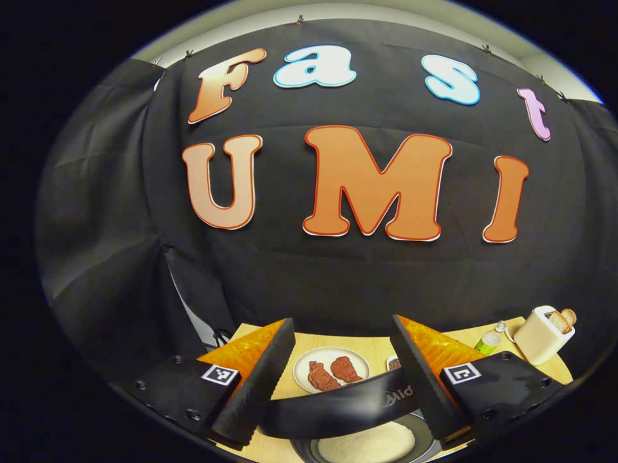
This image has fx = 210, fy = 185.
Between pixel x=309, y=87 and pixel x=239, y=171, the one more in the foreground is pixel x=309, y=87.
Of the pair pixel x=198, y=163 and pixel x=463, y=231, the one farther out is pixel x=198, y=163.
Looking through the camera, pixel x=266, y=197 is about fifty-six centimetres away.
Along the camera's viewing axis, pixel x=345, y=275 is fifty-eight centimetres out.
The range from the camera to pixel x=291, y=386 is forty-one centimetres.
